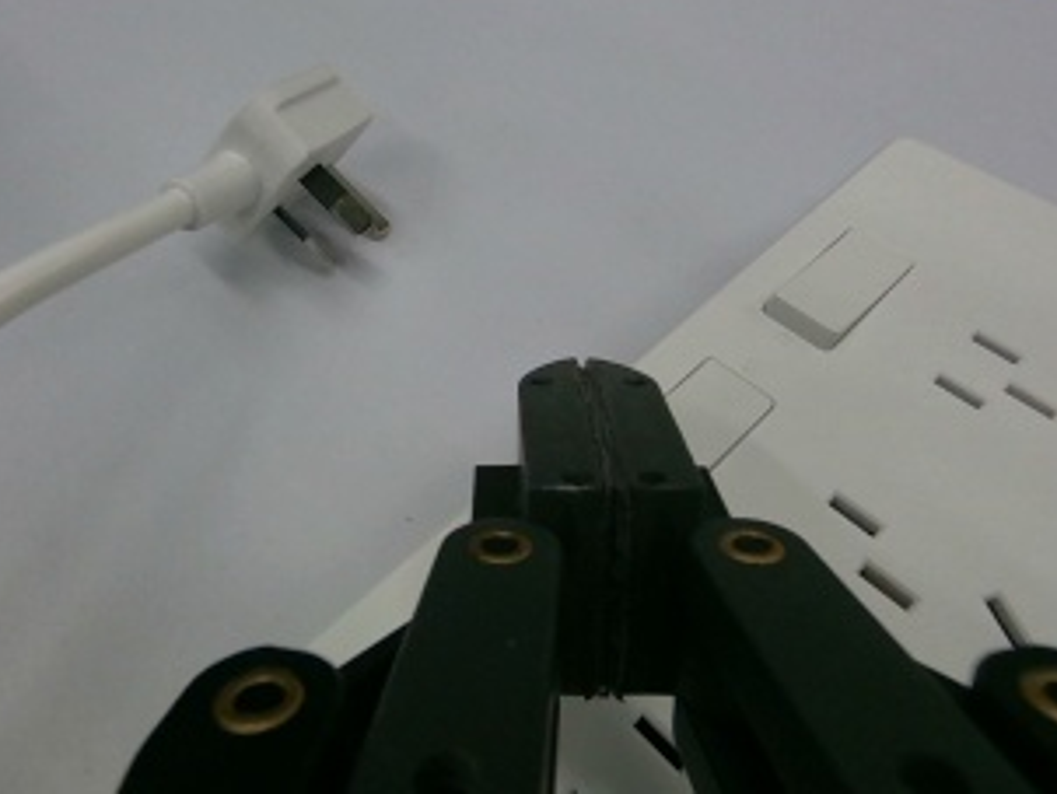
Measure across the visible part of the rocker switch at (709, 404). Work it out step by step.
Real size ≈ 1.3 cm
Edge pixels: (684, 379), (741, 436)
Size in pixels = √((741 − 684)² + (436 − 379)²) = 81 px
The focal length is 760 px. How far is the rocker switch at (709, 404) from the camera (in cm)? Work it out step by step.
Distance from the camera = focal length × real size / size in pixels = 760 × 1.3 / 81 = 12.2 cm
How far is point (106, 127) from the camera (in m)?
0.217
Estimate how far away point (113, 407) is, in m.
0.159
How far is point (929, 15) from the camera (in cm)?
23.3
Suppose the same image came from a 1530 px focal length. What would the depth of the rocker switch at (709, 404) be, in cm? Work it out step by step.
Distance from the camera = focal length × real size / size in pixels = 1530 × 1.3 / 81 = 24.6 cm
